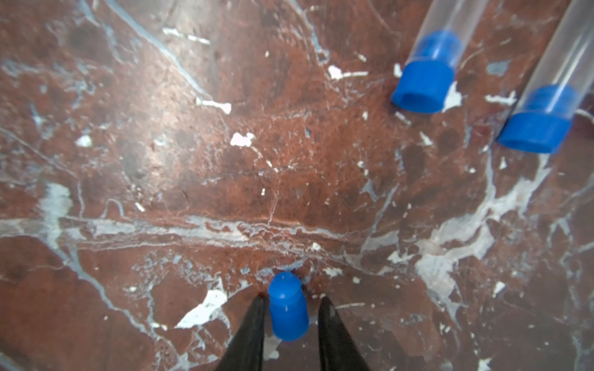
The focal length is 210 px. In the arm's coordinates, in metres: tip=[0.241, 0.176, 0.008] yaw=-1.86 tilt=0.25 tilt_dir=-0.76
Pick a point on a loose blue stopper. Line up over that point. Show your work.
Loose blue stopper: at (287, 310)
Where the gripper would land: (291, 306)
Offset right in the picture ≈ -0.003 m
Offset up in the picture ≈ 0.005 m
Picture right, in the arm's axes = (cos(yaw), sin(yaw)) = (cos(-1.86), sin(-1.86)) = (-0.285, -0.958)
Picture up, in the arm's axes = (-sin(yaw), cos(yaw)) = (0.958, -0.285)
Move = offset right * picture right + offset up * picture up = -0.003 * (-0.285, -0.958) + 0.005 * (0.958, -0.285) = (0.006, 0.001) m
Goal = tip + move = (0.241, 0.176) + (0.006, 0.001) = (0.247, 0.177) m
Distance to move = sqrt(0.006^2 + 0.001^2) = 0.006 m
Lined up before the move (within 0.02 m)? 0.006 < 0.02, so yes
